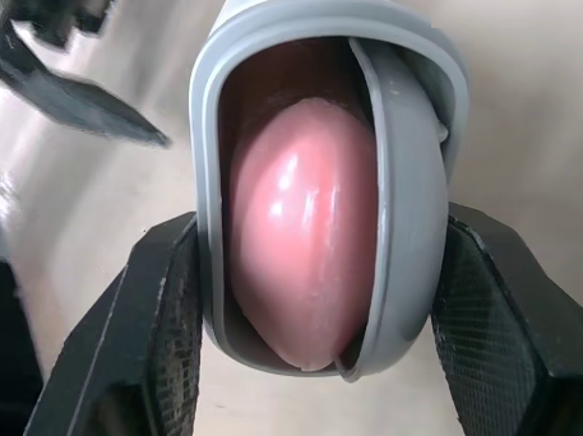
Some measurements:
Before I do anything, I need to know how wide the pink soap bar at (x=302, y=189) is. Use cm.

Approx. 2.2 cm

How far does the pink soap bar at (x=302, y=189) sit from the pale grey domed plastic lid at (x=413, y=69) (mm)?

Approx. 30 mm

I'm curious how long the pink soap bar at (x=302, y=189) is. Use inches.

Approx. 1.5 in

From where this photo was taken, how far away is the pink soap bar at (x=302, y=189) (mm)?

Approx. 66 mm

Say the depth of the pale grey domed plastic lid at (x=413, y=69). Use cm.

Approx. 8.1 cm

